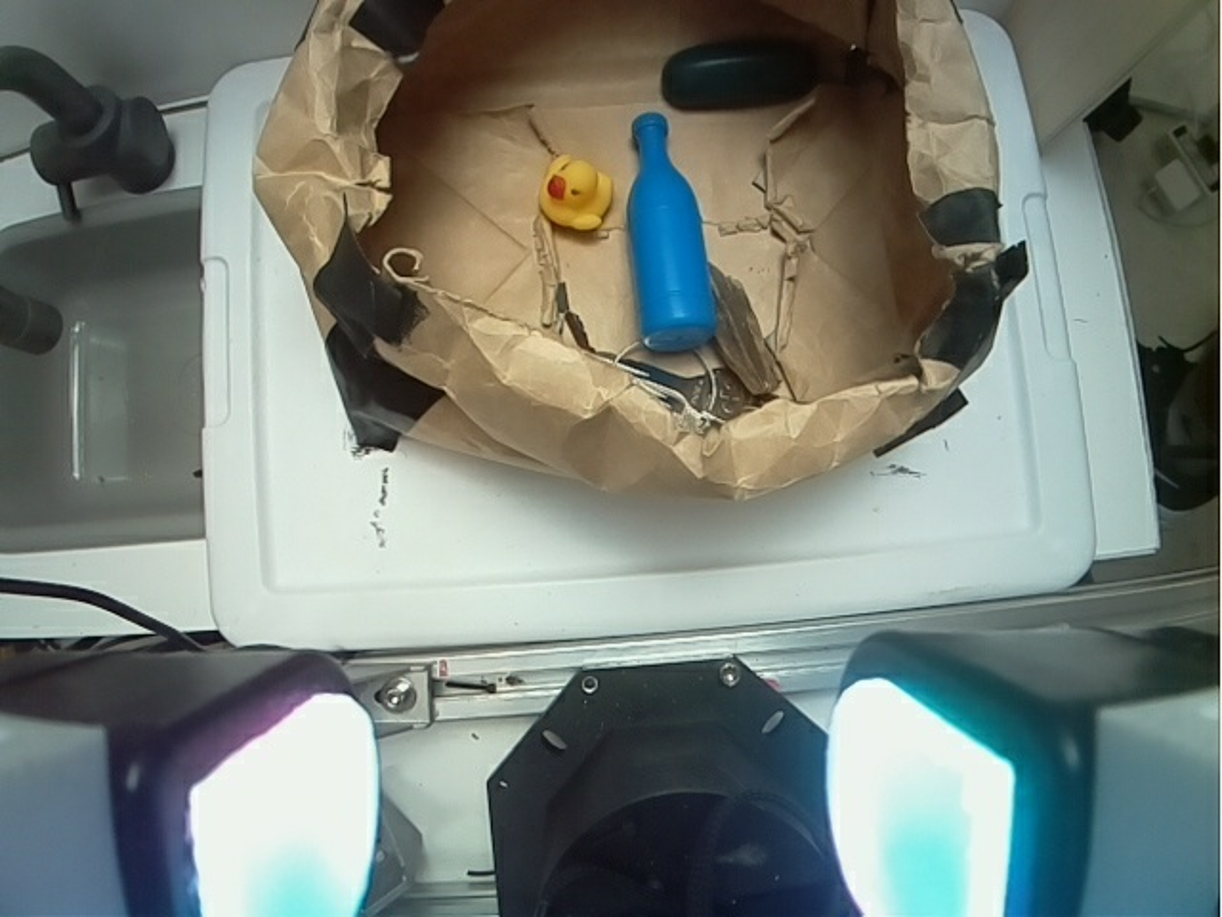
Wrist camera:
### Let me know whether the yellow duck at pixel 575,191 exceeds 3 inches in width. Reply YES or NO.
NO

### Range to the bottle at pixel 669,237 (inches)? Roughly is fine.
About 11 inches.

